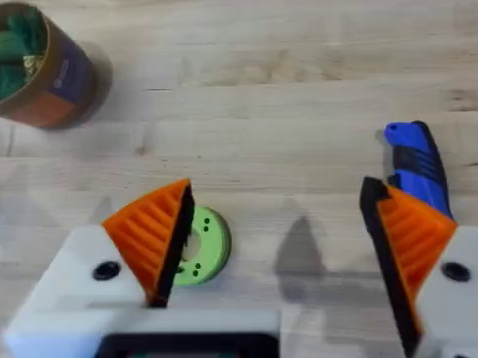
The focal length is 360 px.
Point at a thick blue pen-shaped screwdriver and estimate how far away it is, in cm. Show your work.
Position in the image: (417, 163)
Opposite edges: (392, 174), (442, 166)
Size in the image = sqrt((442 - 392)**2 + (174 - 166)**2) = 51 px
Physical size ~ 4.7 cm
Distance = focal length * physical size / size in the image = 360 * 4.7 / 51 = 33.2 cm
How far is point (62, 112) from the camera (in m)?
0.455
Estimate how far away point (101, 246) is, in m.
0.127
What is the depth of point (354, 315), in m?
0.366
